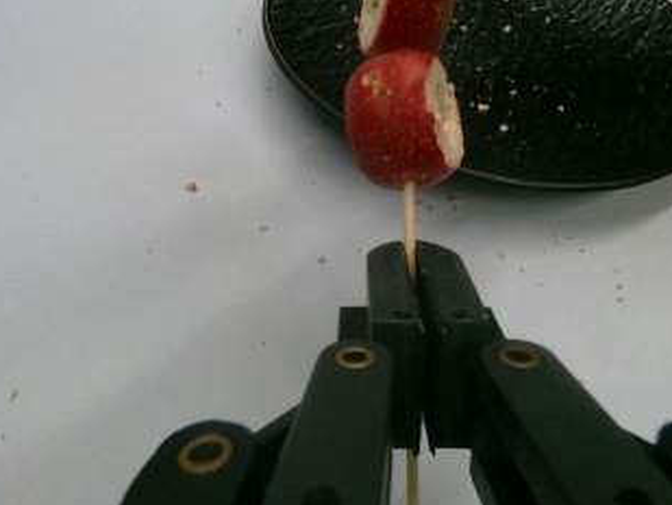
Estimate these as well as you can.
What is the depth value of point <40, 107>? 7.6 inches
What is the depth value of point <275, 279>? 6.0 inches
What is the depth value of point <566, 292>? 6.1 inches
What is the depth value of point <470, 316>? 3.0 inches
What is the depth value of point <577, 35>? 9.2 inches
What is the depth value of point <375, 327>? 3.1 inches
